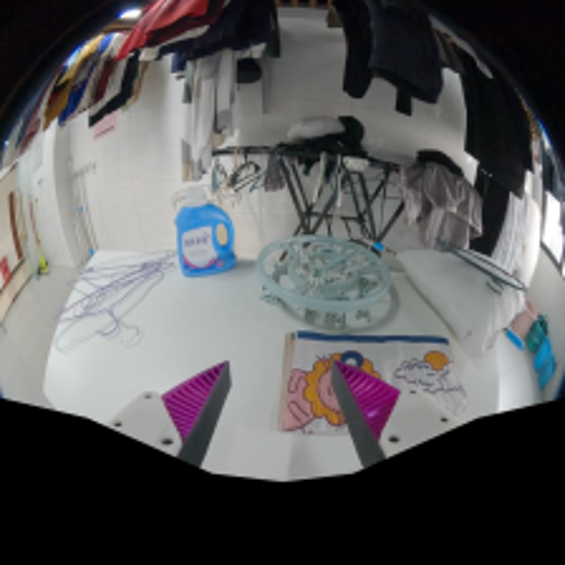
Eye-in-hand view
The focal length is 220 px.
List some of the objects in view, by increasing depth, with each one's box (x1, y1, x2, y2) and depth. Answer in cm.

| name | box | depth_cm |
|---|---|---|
| cartoon print zipper pouch | [280, 333, 467, 434] | 33.2 |
| blue detergent bottle | [177, 187, 237, 277] | 51.6 |
| gray hanging garment | [401, 161, 482, 250] | 80.4 |
| gray hanging garment | [265, 151, 285, 192] | 118.6 |
| black folding rack | [212, 146, 404, 242] | 152.4 |

